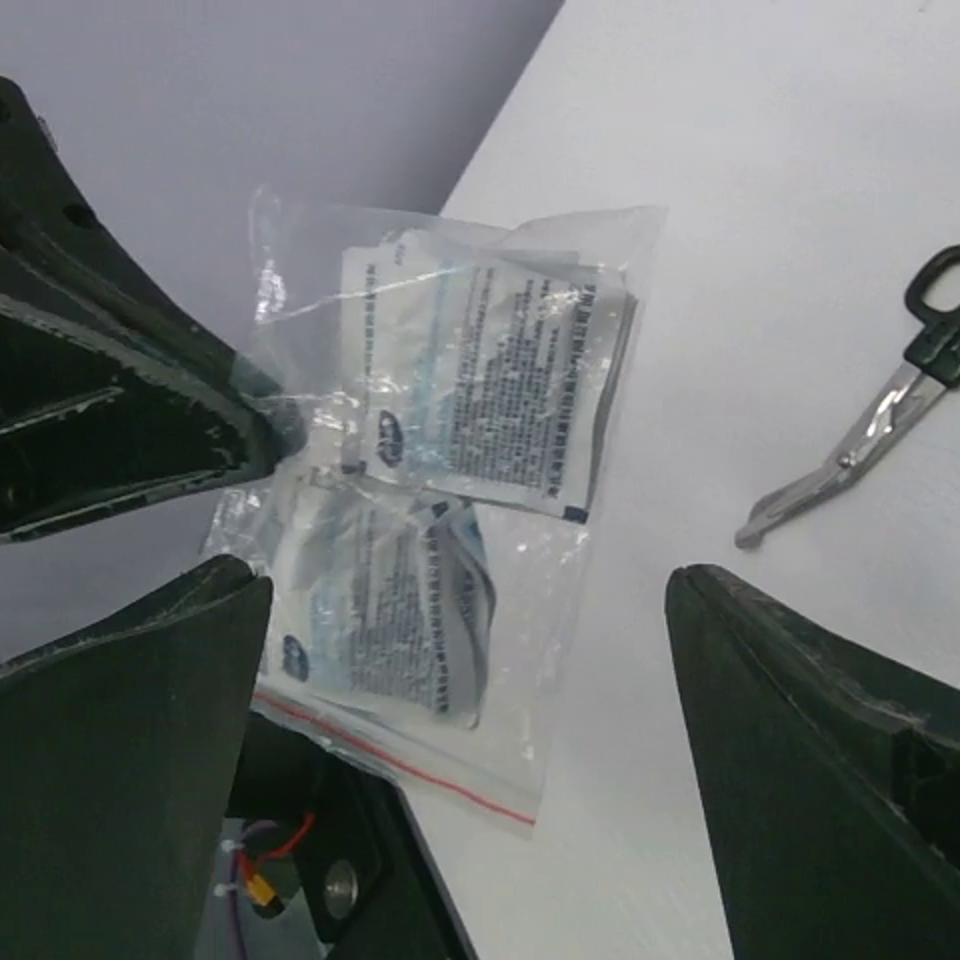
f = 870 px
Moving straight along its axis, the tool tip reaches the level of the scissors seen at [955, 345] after 15.8 cm.
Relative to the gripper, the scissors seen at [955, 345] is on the right.
